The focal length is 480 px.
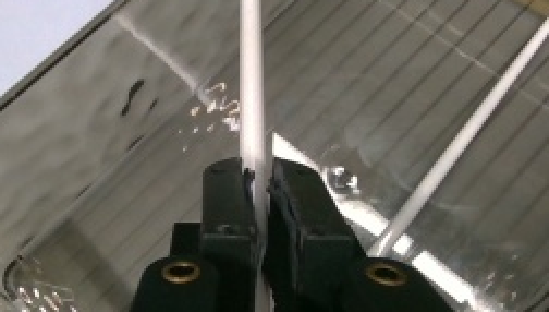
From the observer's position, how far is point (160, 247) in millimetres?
187

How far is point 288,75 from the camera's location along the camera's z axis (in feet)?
0.693

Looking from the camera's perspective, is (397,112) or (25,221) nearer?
(25,221)

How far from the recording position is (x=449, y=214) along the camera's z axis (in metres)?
0.189

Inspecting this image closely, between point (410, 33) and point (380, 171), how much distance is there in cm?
6.5

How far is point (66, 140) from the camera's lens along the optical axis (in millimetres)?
163

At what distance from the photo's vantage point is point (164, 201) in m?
0.194

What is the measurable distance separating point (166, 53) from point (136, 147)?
0.155 feet

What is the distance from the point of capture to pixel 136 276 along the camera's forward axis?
0.184 metres

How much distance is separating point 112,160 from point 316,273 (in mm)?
141

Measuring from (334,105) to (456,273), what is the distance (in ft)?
0.261

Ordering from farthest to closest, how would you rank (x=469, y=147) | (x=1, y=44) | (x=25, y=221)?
1. (x=1, y=44)
2. (x=469, y=147)
3. (x=25, y=221)

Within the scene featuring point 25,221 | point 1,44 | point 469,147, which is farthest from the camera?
point 1,44

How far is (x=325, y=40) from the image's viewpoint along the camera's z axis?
0.711 ft

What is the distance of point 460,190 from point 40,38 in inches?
8.10

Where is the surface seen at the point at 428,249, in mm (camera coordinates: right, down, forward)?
(56, 35, 184)

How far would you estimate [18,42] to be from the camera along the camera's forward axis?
0.227 meters

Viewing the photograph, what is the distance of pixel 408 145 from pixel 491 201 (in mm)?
36

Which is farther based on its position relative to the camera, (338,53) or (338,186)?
(338,53)

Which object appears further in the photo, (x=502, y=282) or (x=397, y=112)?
(x=397, y=112)

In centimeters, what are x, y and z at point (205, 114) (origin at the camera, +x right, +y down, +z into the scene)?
(-3.1, -1.8, 20.7)

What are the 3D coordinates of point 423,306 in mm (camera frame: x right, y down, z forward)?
(19, 20, 65)

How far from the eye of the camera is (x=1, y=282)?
179 millimetres
